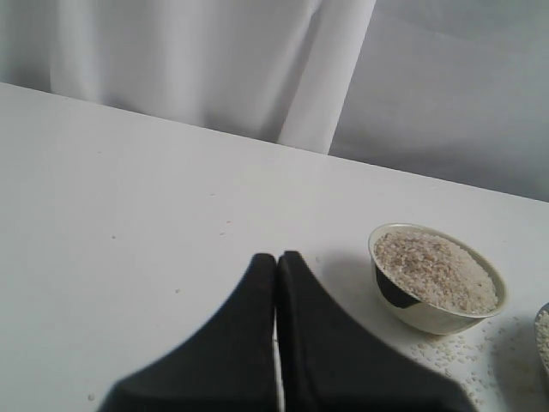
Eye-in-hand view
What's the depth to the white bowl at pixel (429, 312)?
13.4 inches
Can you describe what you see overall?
I see a round, light-coloured container filled with small beige grains on the right, with part of another container at the right edge. Some grains are scattered nearby, and my dark gripper reaches in from the bottom. Most of the rest of the view is empty and pale.
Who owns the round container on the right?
Can't tell from a photo.
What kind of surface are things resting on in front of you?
A plain white tabletop.
